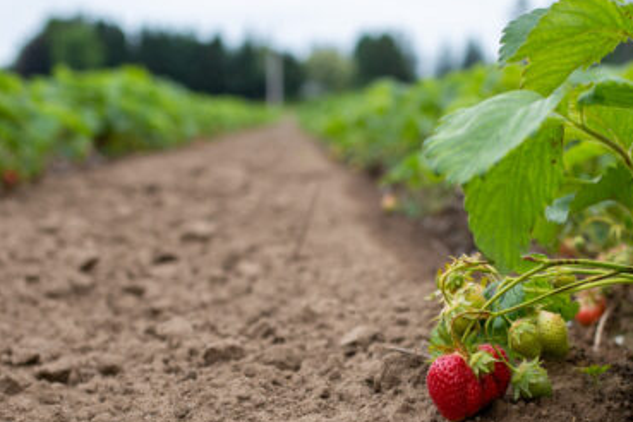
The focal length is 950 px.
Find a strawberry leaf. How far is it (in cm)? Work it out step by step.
Position in the image: (515, 198)
Endpoints: (484, 253), (554, 124)
Size in pixels = sqrt((554 - 484)^2 + (253 - 124)^2) = 147 px
Real size: about 6.6 cm
Depth = focal length * real size / size in pixels = 950 * 6.6 / 147 = 42.7 cm
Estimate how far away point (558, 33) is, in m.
0.437
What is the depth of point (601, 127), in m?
0.446
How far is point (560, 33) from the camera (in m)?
0.437
